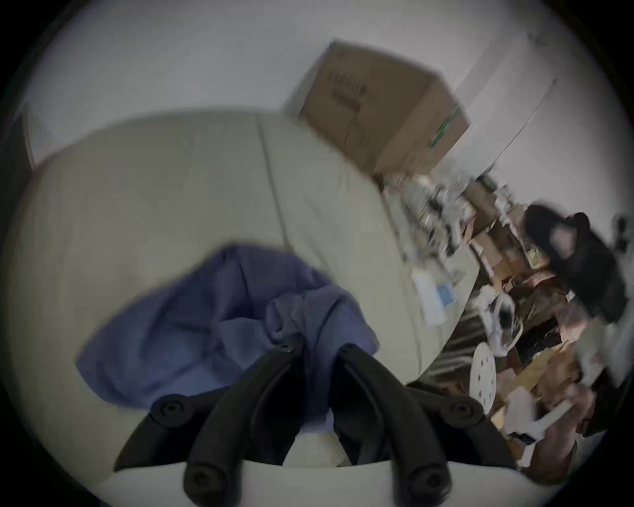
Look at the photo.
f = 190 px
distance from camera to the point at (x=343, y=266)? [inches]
Approximately 14.0 inches.
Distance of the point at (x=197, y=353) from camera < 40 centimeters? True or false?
True.
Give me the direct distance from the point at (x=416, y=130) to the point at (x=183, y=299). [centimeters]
Approximately 81.9 centimeters.
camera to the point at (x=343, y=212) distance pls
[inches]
Approximately 17.7 inches.
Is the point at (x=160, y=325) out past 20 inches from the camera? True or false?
False.
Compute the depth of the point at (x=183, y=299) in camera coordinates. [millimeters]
Approximately 199 millimeters.
